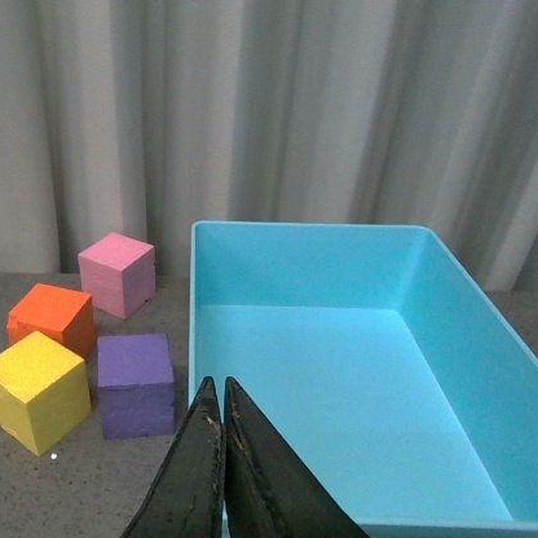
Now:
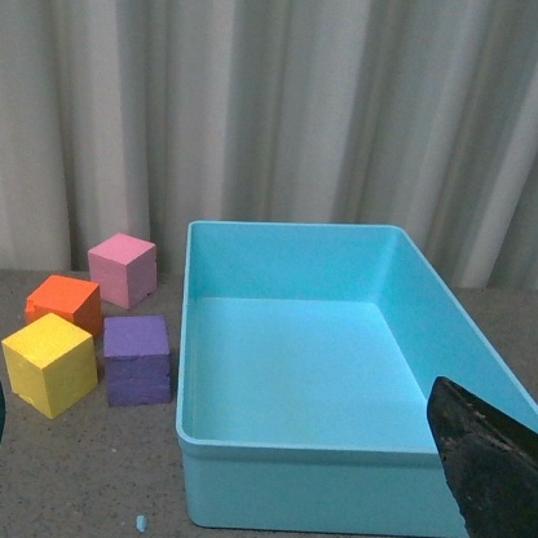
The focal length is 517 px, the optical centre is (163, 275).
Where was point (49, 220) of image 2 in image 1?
[35, 218]
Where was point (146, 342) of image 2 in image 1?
[147, 367]
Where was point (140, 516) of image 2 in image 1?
out of view
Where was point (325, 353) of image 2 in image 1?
[346, 371]
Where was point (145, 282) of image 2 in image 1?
[143, 288]
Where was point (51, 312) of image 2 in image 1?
[36, 330]
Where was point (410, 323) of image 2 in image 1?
[443, 338]
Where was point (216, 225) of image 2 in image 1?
[222, 226]
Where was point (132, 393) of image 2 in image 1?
[131, 425]
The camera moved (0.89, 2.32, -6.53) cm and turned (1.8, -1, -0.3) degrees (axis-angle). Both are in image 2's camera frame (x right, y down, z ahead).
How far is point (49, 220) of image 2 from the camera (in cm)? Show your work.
Same point in image 1: (35, 218)
Lens distortion: small
Without the rotation = (35, 218) rotated by (-1.8, 1, 0.3) degrees = (45, 234)
Parallax in y = 234 - 220 = 14 px
Pixels from centre = 234 - 275 = -41 px
Depth = (focal length · move down - pixels from centre · move ahead) / parallax = (517 · 2.32 - (-41) · (-6.53)) / 14 = (1199.44 - 267.73) / 14 = 931.71 / 14 = 66.6 cm
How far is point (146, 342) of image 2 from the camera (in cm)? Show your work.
Same point in image 1: (147, 367)
Lens distortion: small
Without the rotation = (147, 367) rotated by (-1.8, 1, 0.3) degrees = (155, 384)
Parallax in y = 384 - 342 = 42 px
Pixels from centre = 384 - 275 = 109 px
Depth = (focal length · move down - pixels from centre · move ahead) / parallax = (517 · 2.32 - 109 · (-6.53)) / 42 = (1199.44 - (-711.77)) / 42 = 1911.21 / 42 = 45.5 cm
